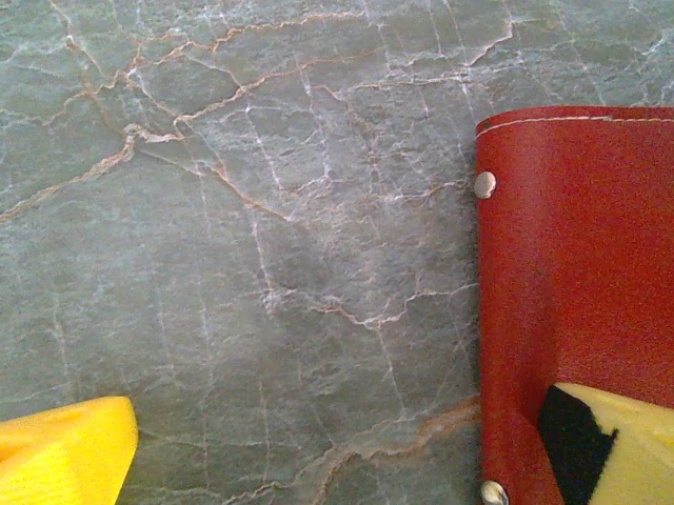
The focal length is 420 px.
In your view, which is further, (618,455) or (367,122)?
(367,122)

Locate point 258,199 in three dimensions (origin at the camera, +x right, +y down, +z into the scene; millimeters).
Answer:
(-18, -14, 104)

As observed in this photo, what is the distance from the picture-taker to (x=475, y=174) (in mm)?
110

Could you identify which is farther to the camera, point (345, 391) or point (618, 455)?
point (345, 391)

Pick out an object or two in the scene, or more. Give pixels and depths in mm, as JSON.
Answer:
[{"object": "bare table", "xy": [211, 263], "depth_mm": 102}]

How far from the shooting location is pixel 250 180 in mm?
104

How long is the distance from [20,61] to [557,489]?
16.7cm

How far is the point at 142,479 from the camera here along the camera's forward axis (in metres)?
0.096

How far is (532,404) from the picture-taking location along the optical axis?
0.097 m

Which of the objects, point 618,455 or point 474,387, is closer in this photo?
point 618,455

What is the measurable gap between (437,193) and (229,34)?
0.225 ft

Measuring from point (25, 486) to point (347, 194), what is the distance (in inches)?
3.31

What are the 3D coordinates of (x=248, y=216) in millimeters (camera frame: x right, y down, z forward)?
(-21, -9, 104)

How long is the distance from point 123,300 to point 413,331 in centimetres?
7.1

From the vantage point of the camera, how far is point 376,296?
0.104 meters

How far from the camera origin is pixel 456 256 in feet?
0.351

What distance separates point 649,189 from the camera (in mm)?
97

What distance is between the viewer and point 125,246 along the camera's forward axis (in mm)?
100
